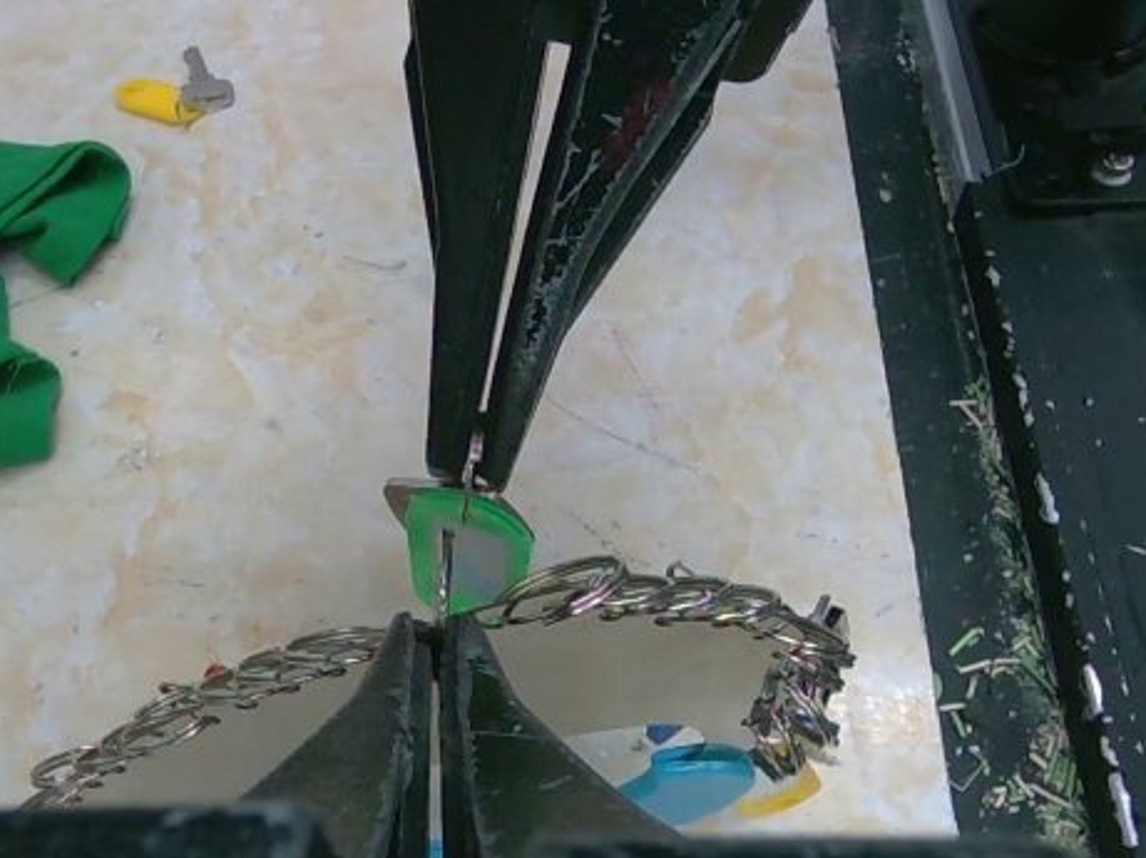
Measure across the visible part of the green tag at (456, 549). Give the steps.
Actual size ~ 1.9 cm
Edges: (408, 549), (533, 549)
Size in pixels = 533 - 408 = 125 px
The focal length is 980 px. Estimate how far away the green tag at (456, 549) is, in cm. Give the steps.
Distance = focal length * actual size / size in pixels = 980 * 1.9 / 125 = 14.9 cm
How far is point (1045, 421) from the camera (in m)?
0.320
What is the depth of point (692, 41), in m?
0.112
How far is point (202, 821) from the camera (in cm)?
3.4
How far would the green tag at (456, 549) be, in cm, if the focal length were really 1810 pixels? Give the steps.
Distance = focal length * actual size / size in pixels = 1810 * 1.9 / 125 = 27.5 cm
